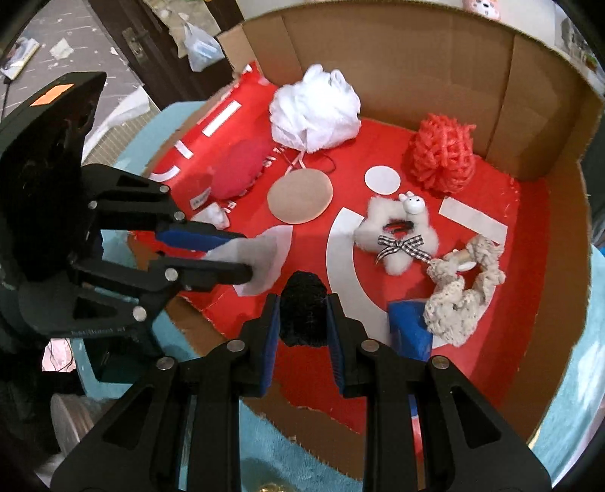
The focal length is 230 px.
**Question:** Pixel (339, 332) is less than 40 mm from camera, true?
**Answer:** No.

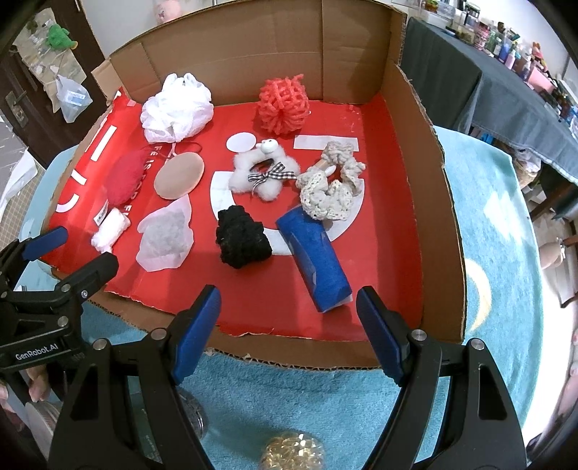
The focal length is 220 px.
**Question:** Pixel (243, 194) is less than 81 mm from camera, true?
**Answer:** No.

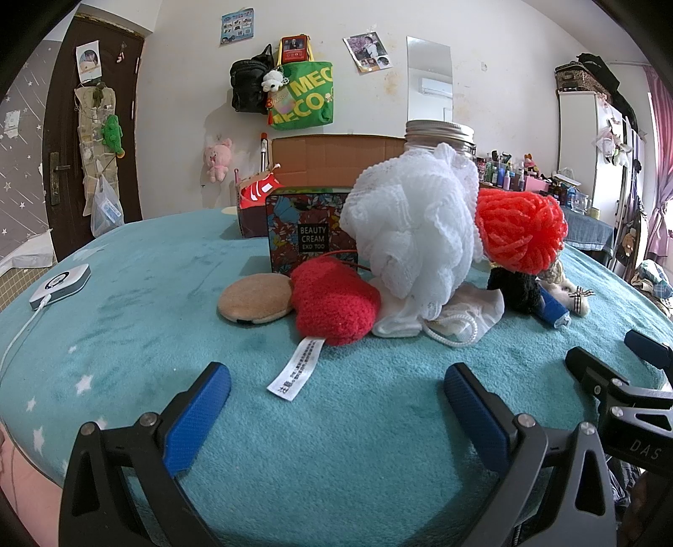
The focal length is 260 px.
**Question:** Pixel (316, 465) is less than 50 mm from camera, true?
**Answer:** No.

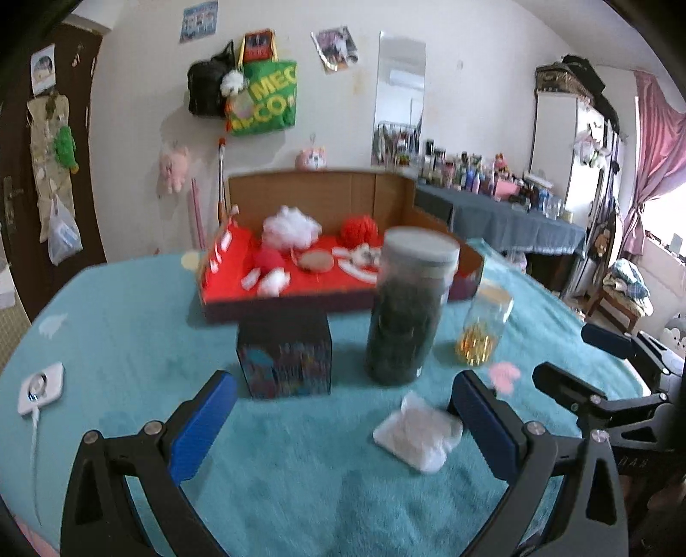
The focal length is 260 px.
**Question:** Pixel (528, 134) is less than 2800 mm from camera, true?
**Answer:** Yes.

